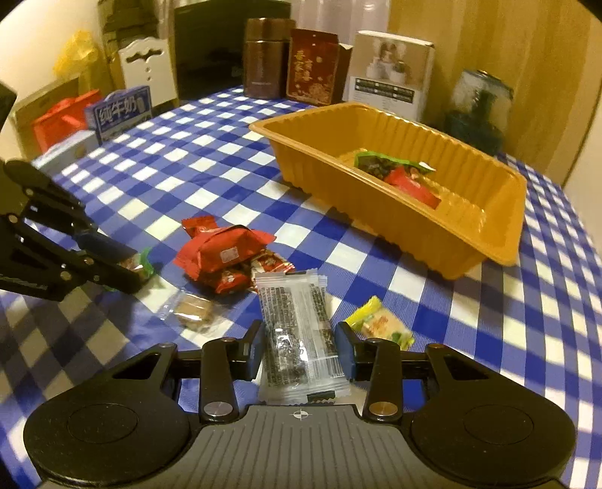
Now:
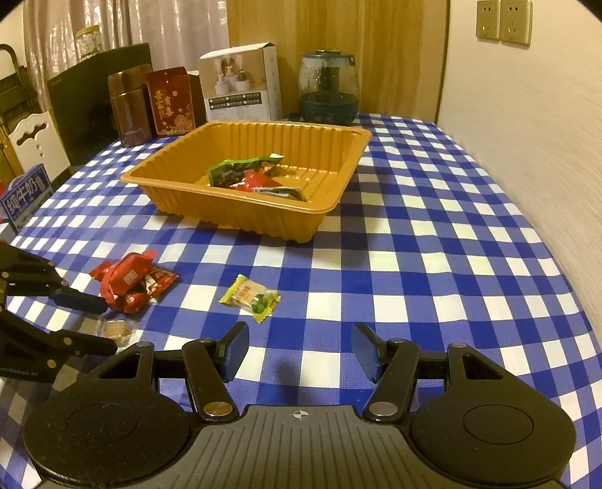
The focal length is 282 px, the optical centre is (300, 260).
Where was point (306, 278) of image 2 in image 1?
[443, 327]
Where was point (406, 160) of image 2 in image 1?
[539, 221]
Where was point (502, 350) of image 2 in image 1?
[575, 460]
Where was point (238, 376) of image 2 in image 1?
hidden
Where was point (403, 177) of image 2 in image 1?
[537, 240]
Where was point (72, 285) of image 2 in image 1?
[149, 226]
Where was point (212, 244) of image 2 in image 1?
[342, 242]
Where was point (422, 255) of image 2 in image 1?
[546, 337]
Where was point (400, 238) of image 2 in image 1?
[531, 311]
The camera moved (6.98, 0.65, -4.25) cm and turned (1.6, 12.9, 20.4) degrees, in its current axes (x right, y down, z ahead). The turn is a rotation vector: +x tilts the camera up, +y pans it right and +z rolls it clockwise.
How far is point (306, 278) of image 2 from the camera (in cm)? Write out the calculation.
Same point in image 1: (443, 327)
Lens distortion: too large to triangulate
Depth ≈ 25.0 cm
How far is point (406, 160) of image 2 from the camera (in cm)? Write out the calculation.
Same point in image 1: (539, 221)
Lens distortion: too large to triangulate
Depth ≈ 42.7 cm
